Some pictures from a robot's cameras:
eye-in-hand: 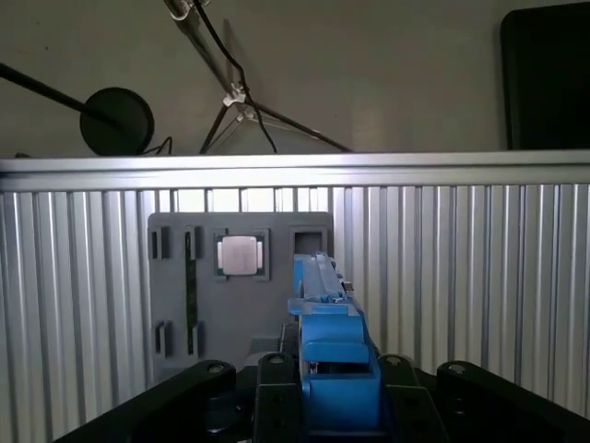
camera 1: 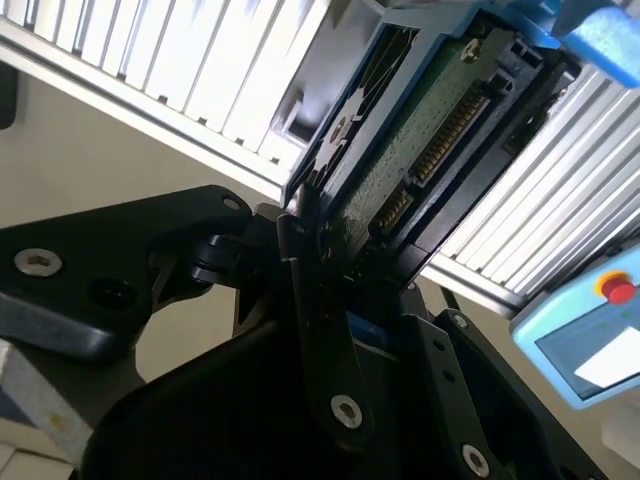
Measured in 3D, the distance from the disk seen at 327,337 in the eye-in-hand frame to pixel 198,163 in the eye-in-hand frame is 33.8cm.
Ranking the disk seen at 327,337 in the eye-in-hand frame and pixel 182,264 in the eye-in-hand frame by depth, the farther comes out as pixel 182,264 in the eye-in-hand frame.
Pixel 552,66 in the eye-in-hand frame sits 114.9cm from the camera.
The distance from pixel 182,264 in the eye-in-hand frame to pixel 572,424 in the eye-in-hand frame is 37.8cm.
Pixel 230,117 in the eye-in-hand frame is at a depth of 115.0cm.
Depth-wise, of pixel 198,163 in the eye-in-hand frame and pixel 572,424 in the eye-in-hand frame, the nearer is pixel 572,424 in the eye-in-hand frame.
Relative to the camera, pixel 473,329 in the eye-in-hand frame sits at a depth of 42.4cm.
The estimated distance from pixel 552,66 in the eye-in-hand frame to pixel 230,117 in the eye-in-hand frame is 103.8cm.
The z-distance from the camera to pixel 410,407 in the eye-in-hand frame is 8.9cm.
